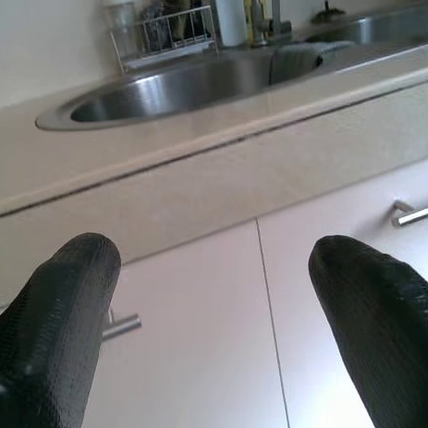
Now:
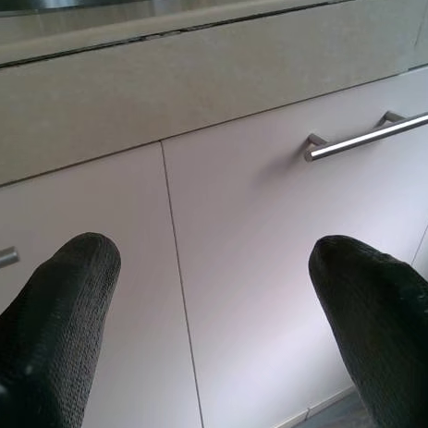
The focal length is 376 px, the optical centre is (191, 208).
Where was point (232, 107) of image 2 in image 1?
[319, 185]
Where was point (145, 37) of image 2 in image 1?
[243, 138]
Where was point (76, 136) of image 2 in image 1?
[187, 220]
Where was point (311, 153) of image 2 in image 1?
[398, 220]
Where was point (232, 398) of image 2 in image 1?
out of view
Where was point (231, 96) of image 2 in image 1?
[317, 176]
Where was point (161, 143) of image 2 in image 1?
[256, 220]
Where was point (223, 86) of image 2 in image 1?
[309, 168]
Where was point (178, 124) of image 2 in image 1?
[271, 203]
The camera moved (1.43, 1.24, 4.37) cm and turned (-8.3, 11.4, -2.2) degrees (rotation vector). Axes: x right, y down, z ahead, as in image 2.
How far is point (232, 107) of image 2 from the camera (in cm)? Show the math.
Same point in image 1: (319, 185)
Lens distortion: small
Without the rotation = (319, 185) rotated by (8.3, -11.4, 2.2) degrees = (243, 135)
Parallax in y = 135 - 107 = 28 px
Pixels from centre = 135 - 208 = -73 px
Depth = (focal length * move down - pixels from centre * move ahead) / parallax = (376 * 1.24 - (-73) * 4.37) / 28 = (466.24 - (-319.01)) / 28 = 785.25 / 28 = 28.0 cm
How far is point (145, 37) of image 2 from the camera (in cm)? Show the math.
Same point in image 1: (243, 138)
Lens distortion: small
Without the rotation = (243, 138) rotated by (8.3, -11.4, 2.2) degrees = (172, 81)
Parallax in y = 81 - 37 = 44 px
Pixels from centre = 81 - 208 = -127 px
Depth = (focal length * move down - pixels from centre * move ahead) / parallax = (376 * 1.24 - (-127) * 4.37) / 44 = (466.24 - (-554.99)) / 44 = 1021.23 / 44 = 23.2 cm
